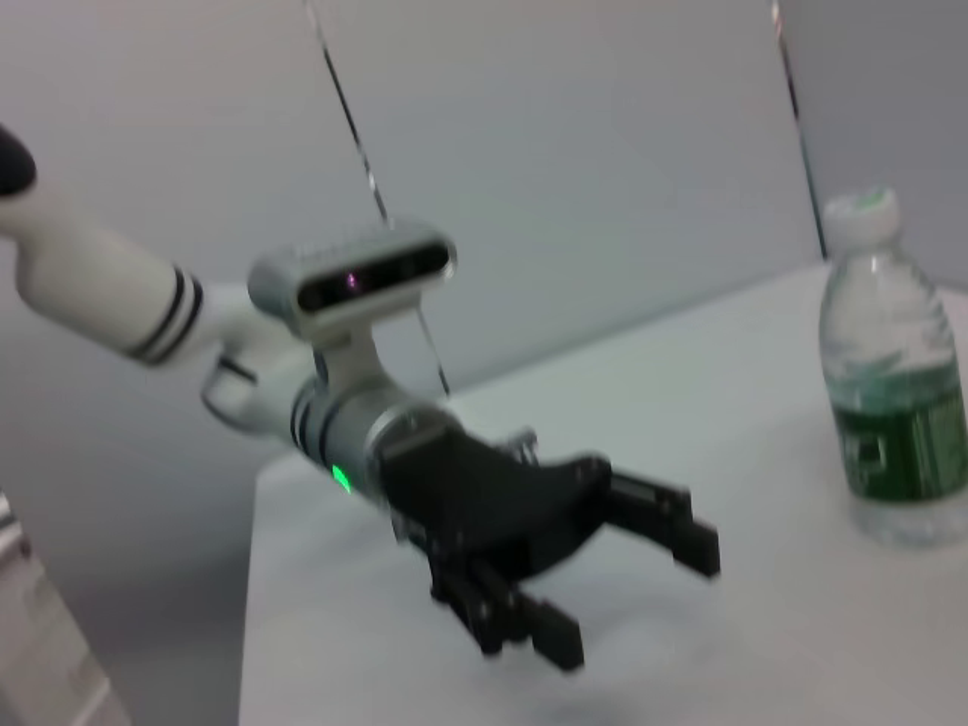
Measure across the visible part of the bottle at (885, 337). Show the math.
Physical span ≈ 17.5 cm
Opposite edges: (861, 194), (920, 544)
Span in pixels = √((920 - 861)² + (544 - 194)²) = 355 px
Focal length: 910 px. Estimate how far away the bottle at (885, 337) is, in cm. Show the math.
Distance = focal length × physical span / span in pixels = 910 × 17.5 / 355 = 44.9 cm
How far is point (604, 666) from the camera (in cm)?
44.7
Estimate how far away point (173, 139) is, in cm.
78.8
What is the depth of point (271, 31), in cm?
78.0
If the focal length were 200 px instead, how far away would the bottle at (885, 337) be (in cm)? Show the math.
Distance = focal length × physical span / span in pixels = 200 × 17.5 / 355 = 9.9 cm
